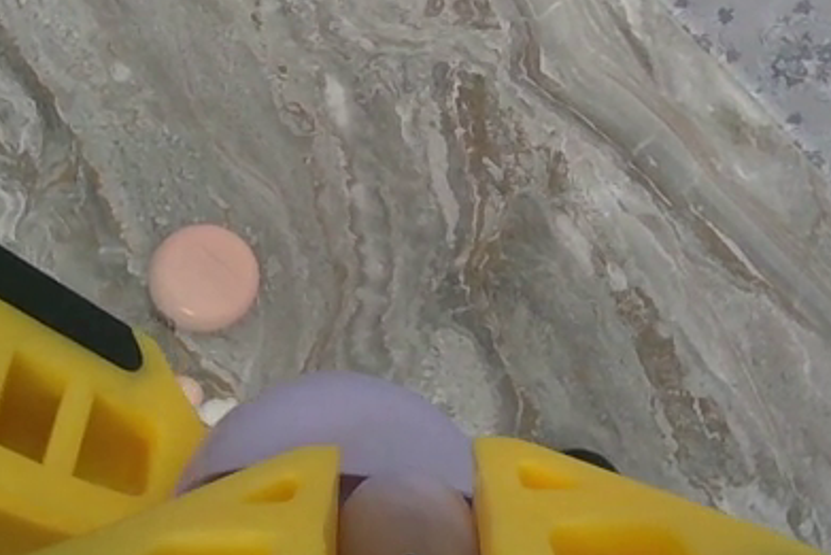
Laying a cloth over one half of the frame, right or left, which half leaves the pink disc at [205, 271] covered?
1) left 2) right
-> 1) left
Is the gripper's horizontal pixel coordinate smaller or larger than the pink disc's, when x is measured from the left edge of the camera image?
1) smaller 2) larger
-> 2) larger
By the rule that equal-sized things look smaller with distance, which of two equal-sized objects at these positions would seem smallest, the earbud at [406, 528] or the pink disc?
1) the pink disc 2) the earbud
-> 1) the pink disc
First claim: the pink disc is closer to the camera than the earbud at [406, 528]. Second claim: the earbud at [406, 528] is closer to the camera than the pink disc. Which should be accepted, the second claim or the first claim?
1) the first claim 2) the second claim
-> 2) the second claim
